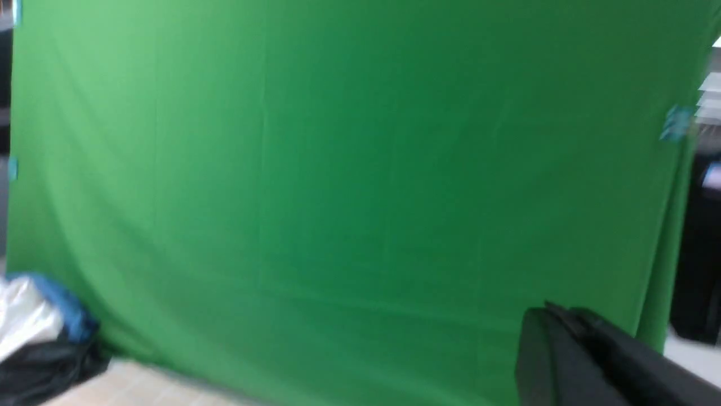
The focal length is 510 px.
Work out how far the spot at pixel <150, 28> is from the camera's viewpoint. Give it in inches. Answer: 30.0 inches
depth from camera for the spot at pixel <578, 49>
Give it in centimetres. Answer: 54.0 centimetres
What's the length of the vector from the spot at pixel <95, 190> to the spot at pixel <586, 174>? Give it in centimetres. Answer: 74.8 centimetres
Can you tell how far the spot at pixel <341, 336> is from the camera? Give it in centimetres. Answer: 68.1 centimetres
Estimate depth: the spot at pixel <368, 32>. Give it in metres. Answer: 0.625 metres
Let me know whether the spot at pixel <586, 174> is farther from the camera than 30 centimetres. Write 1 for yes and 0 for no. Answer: 1
